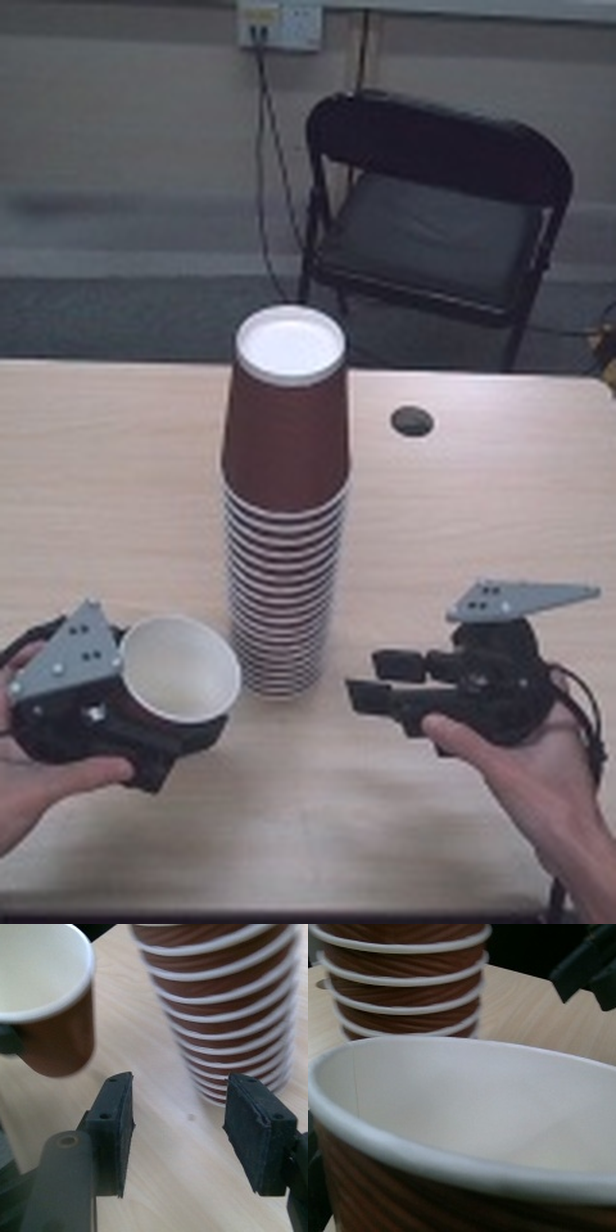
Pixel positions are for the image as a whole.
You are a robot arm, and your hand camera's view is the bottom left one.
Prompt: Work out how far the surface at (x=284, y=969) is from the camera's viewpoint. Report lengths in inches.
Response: around 5.4 in

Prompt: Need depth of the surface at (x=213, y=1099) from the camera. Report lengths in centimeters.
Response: around 23.5 cm

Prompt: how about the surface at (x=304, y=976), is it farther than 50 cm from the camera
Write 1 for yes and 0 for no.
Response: 0

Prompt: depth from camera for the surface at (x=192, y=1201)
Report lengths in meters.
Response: around 0.201 m

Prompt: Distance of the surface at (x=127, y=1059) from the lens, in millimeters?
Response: around 307 mm

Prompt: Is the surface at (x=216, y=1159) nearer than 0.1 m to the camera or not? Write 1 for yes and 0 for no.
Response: 0

